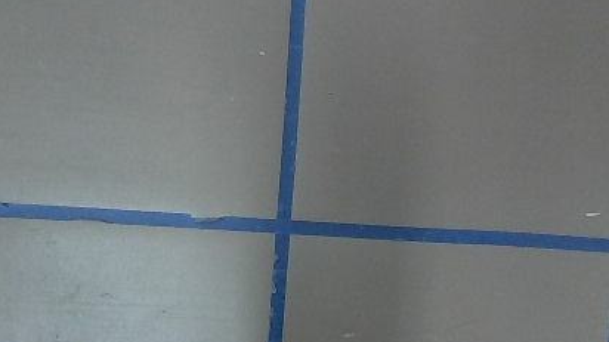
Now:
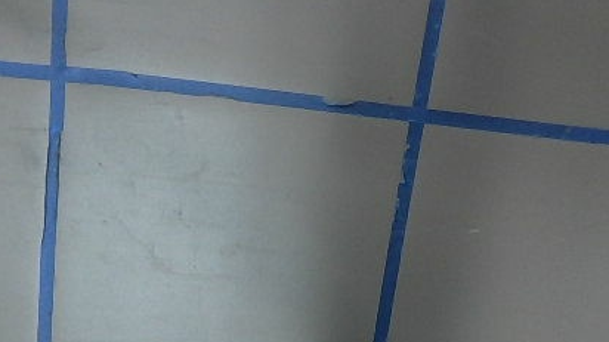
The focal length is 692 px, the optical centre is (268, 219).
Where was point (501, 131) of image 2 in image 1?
[365, 237]
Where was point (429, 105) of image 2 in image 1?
[293, 217]
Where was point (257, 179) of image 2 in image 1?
[132, 298]
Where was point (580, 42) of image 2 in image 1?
[429, 150]
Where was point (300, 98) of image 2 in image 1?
[168, 217]
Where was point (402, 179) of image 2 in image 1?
[274, 289]
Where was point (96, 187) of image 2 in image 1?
out of view
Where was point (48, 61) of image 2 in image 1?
out of view
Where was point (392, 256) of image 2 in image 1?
out of view
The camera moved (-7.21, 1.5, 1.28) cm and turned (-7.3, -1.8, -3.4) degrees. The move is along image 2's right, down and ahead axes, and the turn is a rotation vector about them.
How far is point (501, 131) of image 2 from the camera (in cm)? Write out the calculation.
Match in image 1: (365, 237)
Lens distortion: small
Without the rotation = (365, 237) rotated by (7.3, 1.8, 3.4) degrees = (389, 155)
Shift in x = 389 - 501 = -112 px
Pixels from centre = 389 - 268 = 121 px
Depth = (focal length × move right - pixels from centre × move ahead) / shift = (692 × (-7.21) - 121 × 1.28) / (-112) = (-4989.32 - 154.88) / (-112) = -5144.2 / (-112) = 45.9 cm
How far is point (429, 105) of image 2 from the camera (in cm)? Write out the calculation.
Match in image 1: (293, 217)
Lens distortion: small
Without the rotation = (293, 217) rotated by (7.3, 1.8, 3.4) degrees = (318, 130)
Shift in x = 318 - 429 = -111 px
Pixels from centre = 318 - 268 = 50 px
Depth = (focal length × move right - pixels from centre × move ahead) / shift = (692 × (-7.21) - 50 × 1.28) / (-111) = (-4989.32 - 64) / (-111) = -5053.32 / (-111) = 45.5 cm
